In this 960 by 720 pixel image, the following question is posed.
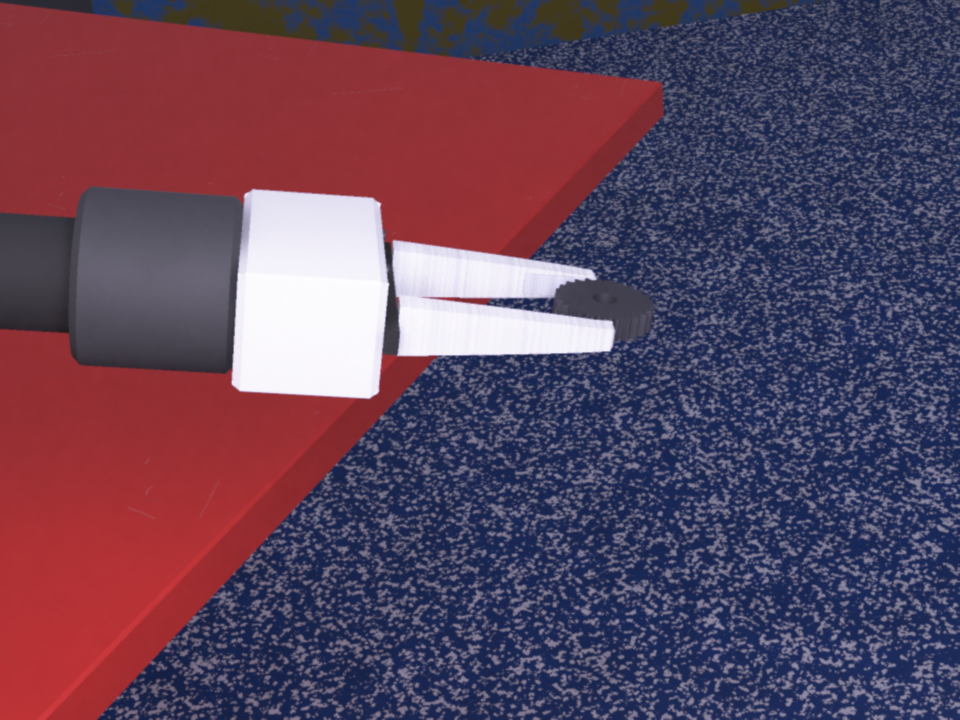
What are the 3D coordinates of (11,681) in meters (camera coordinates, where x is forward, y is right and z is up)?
(0.835, -0.218, -0.150)

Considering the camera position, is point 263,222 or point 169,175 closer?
point 263,222

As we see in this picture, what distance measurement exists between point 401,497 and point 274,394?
46.25 inches

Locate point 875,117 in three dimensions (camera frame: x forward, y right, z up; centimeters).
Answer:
(299.8, 66.1, 40.5)

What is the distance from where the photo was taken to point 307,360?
674 mm

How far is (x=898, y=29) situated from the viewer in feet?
10.86

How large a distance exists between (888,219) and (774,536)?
2.617 ft

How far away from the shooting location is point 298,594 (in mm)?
2050

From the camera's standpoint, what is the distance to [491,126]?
1.32 meters

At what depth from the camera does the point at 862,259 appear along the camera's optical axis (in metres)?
2.60

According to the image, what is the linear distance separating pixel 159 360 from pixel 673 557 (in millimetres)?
1426

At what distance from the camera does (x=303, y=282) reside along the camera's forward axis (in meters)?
0.66

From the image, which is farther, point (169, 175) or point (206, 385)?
point (169, 175)

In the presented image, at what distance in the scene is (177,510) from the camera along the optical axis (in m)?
0.94

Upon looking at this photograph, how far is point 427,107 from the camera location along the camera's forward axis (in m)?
1.35

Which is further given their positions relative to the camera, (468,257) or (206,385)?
(206,385)

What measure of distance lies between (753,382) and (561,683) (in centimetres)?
61.7
